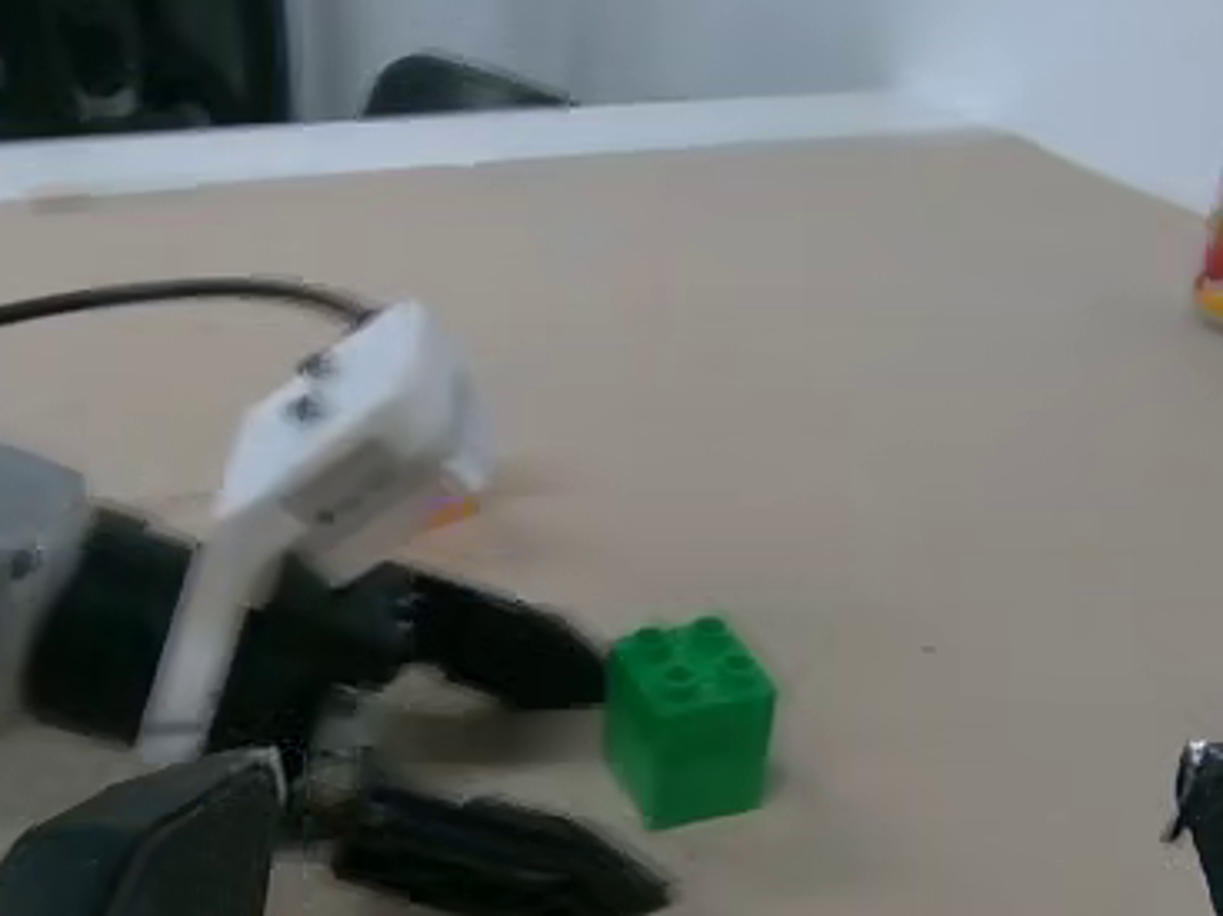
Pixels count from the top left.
**Question:** Edge to edge, how wide is the studded green cube?
**Answer:** 0.041 m

